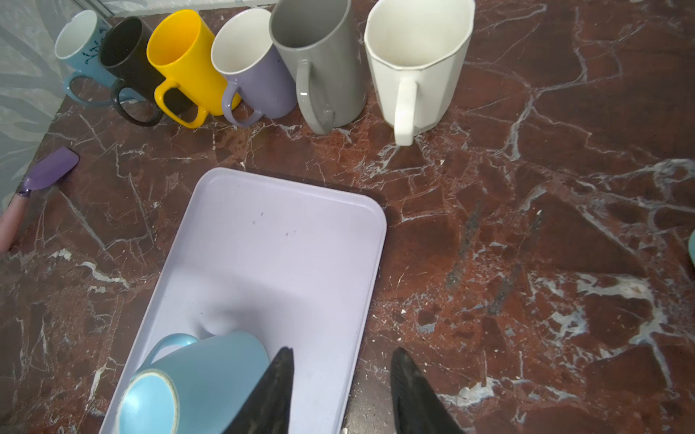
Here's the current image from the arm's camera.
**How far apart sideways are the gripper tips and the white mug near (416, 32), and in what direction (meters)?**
Should be 0.075 m to the right.

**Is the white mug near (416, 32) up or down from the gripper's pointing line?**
The gripper should go up.

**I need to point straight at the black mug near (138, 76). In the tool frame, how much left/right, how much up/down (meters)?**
You'd move 0.273 m to the left and 0.101 m up.

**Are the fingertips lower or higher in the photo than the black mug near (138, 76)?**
In the photo, the fingertips appear lower than the black mug near (138, 76).

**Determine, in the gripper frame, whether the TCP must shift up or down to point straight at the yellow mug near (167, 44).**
You'd move up.

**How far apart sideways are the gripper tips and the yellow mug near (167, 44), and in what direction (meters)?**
Should be 0.222 m to the left.

